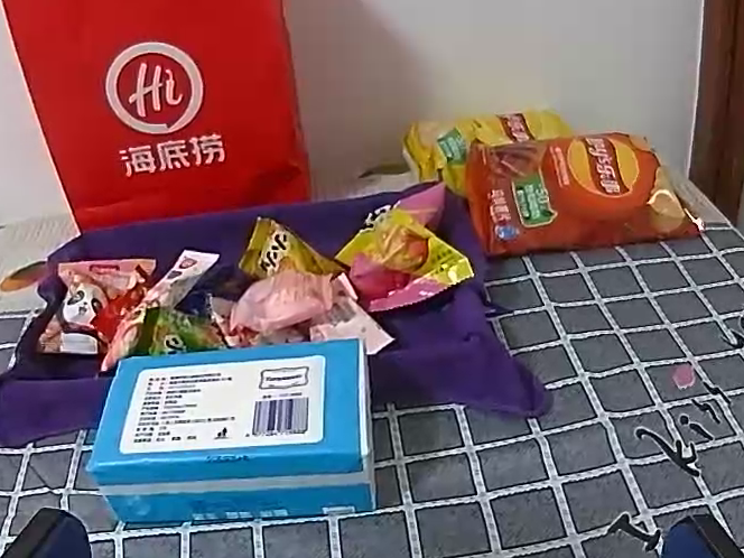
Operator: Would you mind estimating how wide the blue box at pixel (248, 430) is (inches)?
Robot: 3.9
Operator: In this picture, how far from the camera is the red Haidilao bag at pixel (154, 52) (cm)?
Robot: 51.2
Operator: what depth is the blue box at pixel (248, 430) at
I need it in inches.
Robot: 14.2
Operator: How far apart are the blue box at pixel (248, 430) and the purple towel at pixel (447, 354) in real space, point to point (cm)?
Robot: 13.6
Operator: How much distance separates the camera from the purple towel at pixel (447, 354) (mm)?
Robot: 428
